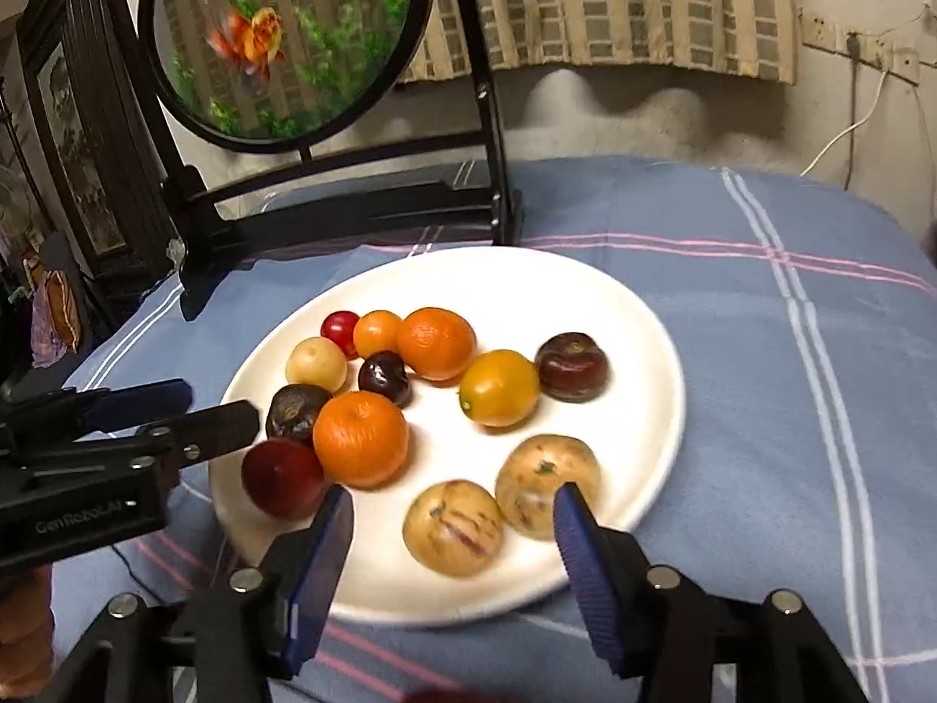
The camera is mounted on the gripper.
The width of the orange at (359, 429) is forty-six millimetres.
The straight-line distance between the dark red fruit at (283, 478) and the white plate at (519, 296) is one hundred eighty-three millimetres.
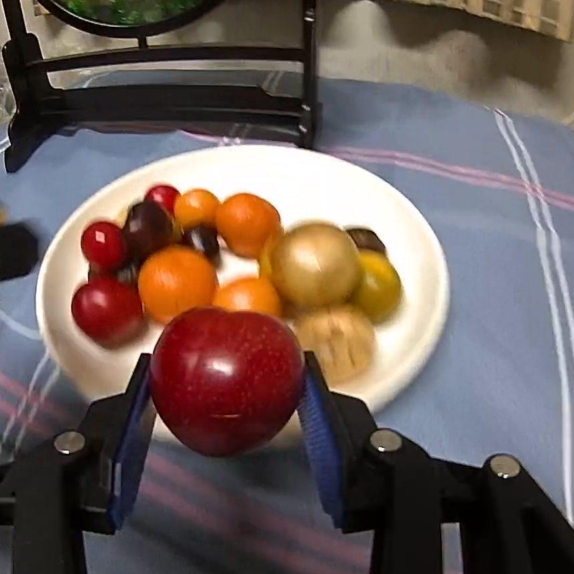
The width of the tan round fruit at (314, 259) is forty-five millimetres.
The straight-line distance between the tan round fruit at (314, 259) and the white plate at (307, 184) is one hundred thirty-six millimetres.
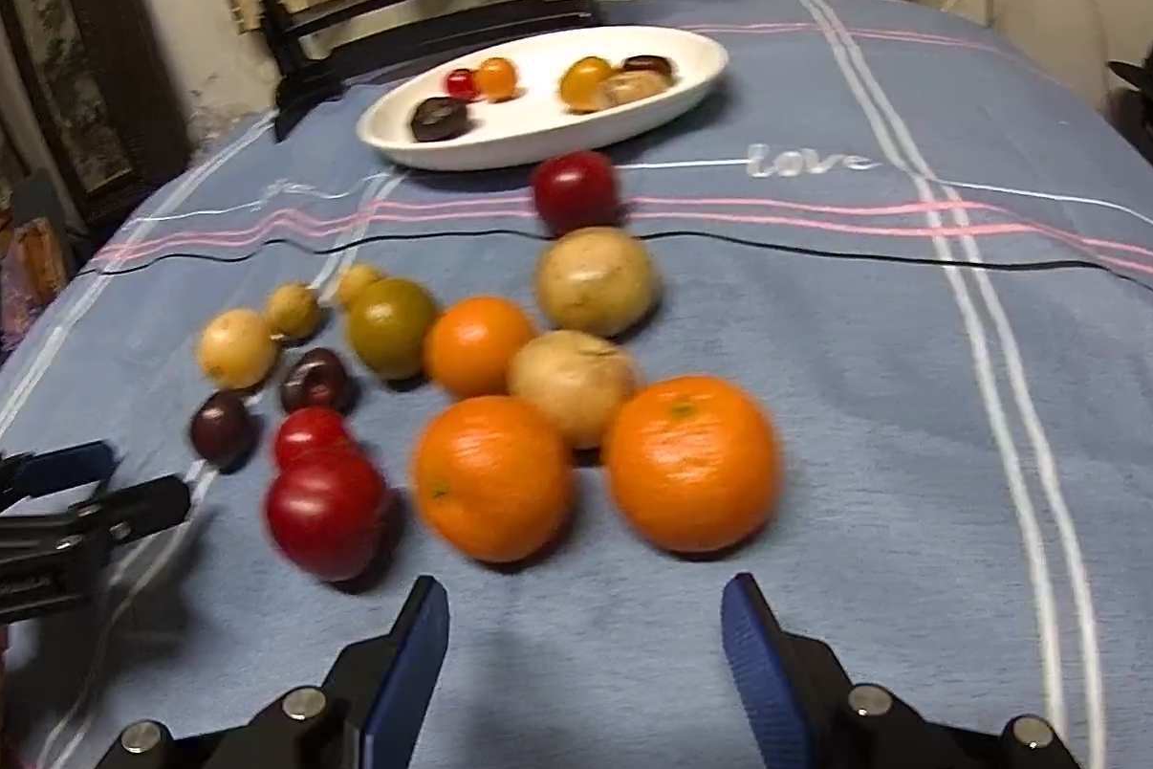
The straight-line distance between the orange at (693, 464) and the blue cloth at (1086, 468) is one hundred thirty-seven millimetres.
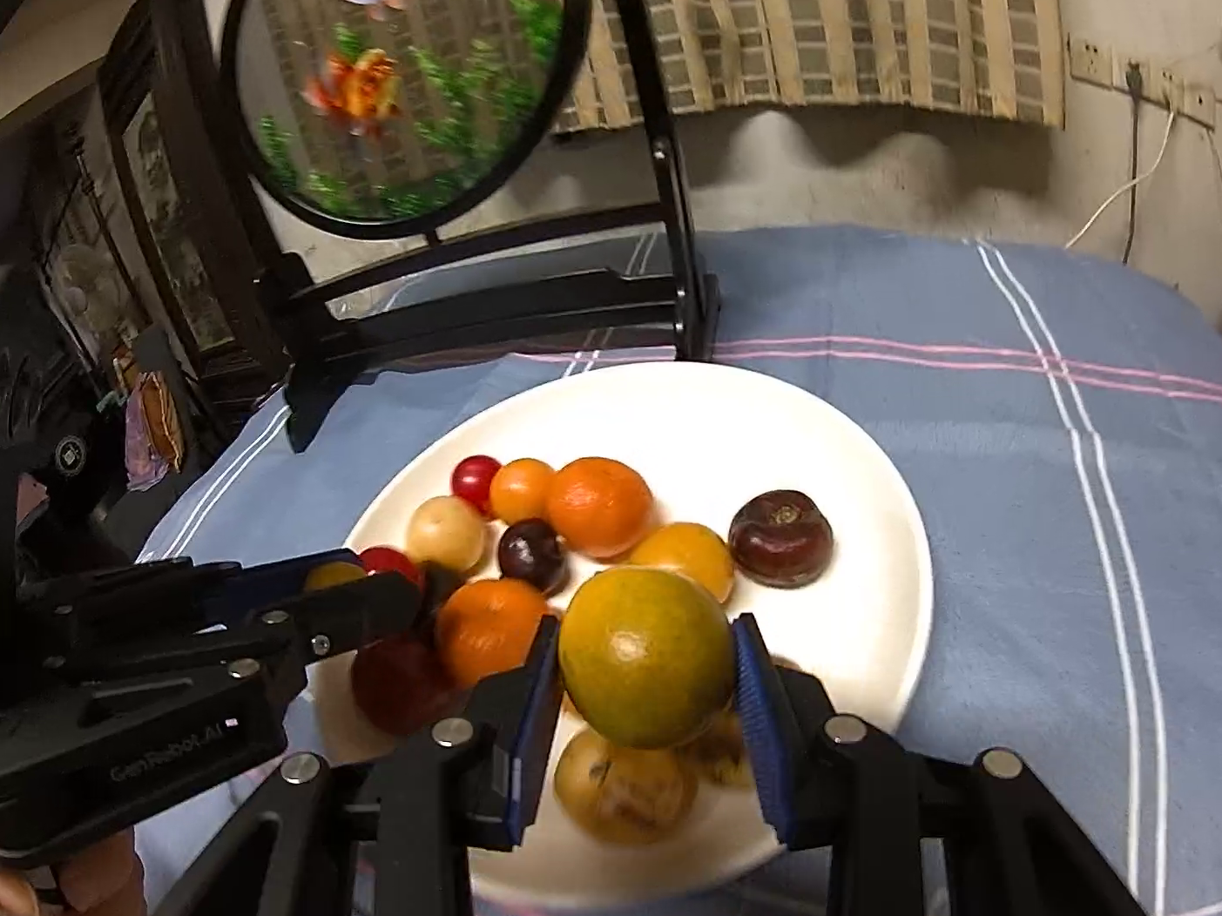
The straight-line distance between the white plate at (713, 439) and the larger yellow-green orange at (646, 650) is one hundred seventy-two millimetres.
